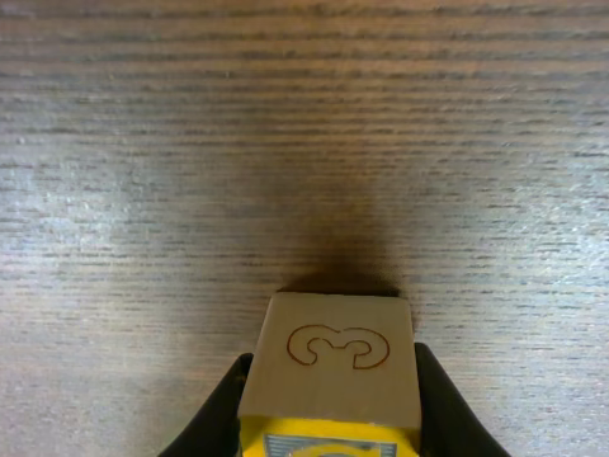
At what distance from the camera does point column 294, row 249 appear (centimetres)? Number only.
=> 8
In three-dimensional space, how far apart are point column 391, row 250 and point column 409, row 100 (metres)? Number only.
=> 0.03
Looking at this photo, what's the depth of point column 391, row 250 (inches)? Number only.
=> 3
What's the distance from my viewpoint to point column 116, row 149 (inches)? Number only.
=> 3
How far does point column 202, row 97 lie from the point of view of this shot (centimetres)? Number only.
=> 7
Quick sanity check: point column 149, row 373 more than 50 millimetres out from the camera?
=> yes
